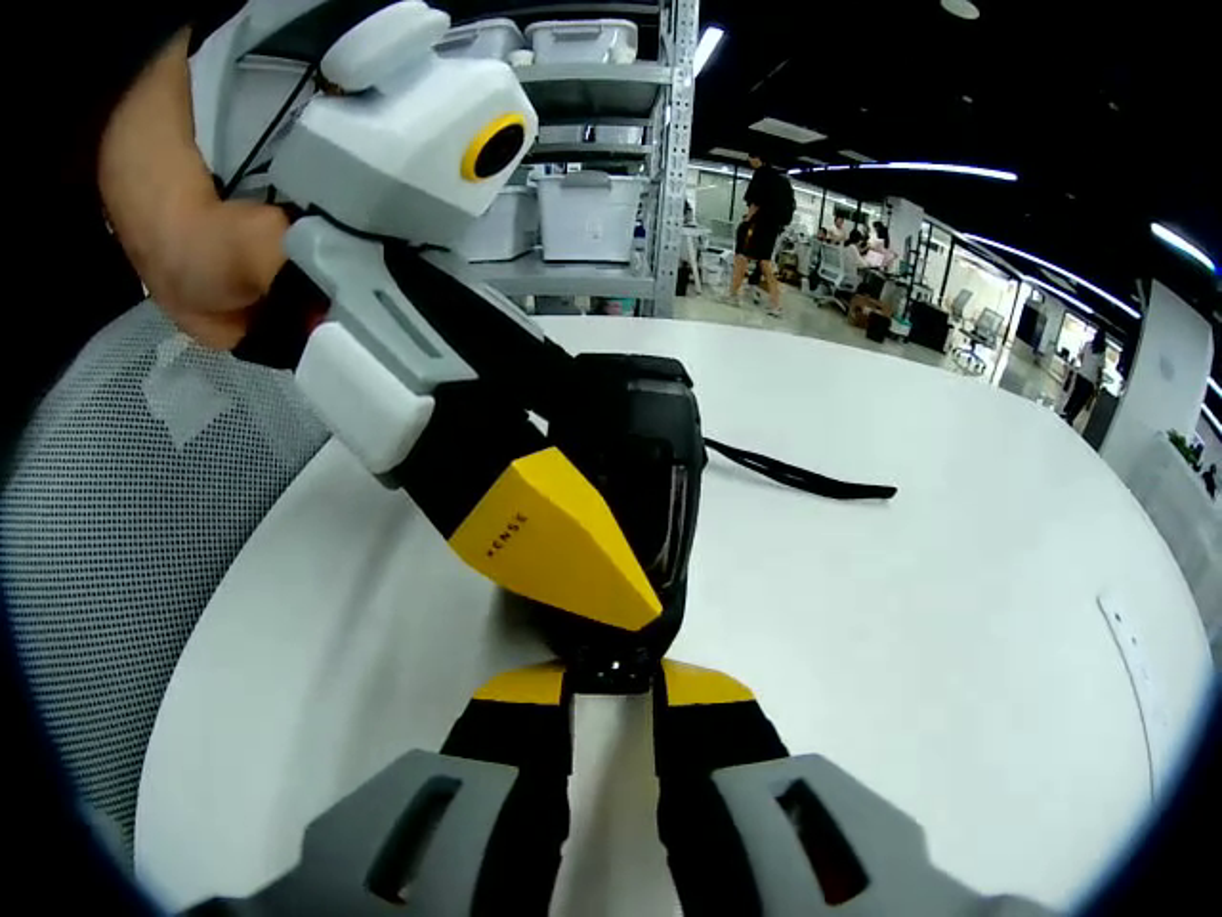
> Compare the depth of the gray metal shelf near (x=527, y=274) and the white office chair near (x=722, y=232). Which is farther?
The white office chair.
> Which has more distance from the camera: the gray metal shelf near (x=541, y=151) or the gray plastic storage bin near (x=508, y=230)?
The gray metal shelf is farther.
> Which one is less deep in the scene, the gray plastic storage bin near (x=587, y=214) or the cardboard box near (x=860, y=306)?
I'd say the gray plastic storage bin.
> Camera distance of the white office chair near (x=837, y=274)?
Looks like 382.7 centimetres.
